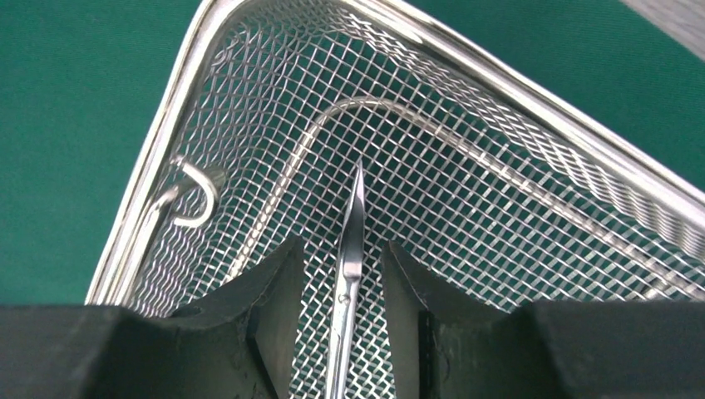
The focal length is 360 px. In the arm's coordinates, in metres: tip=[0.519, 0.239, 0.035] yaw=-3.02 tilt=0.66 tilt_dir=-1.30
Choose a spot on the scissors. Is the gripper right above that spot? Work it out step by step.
Scissors: at (351, 247)
Going straight down, the gripper lands at: (341, 245)
Gap right in the picture ≈ 0.004 m
Gap up in the picture ≈ -0.001 m
Picture right, in the arm's axes = (cos(yaw), sin(yaw)) = (cos(-3.02), sin(-3.02)) = (-0.993, -0.121)
Picture up, in the arm's axes = (-sin(yaw), cos(yaw)) = (0.121, -0.993)
Move = gap right · picture right + gap up · picture up = 0.004 · (-0.993, -0.121) + (-0.001) · (0.121, -0.993) = (-0.004, 0.001) m
Target = tip + move = (0.519, 0.239) + (-0.004, 0.001) = (0.515, 0.240) m
Length of the move = √((-0.004)² + 0.001²) = 0.004 m
Lined up (within 0.02 m)? 0.004 < 0.02, so yes
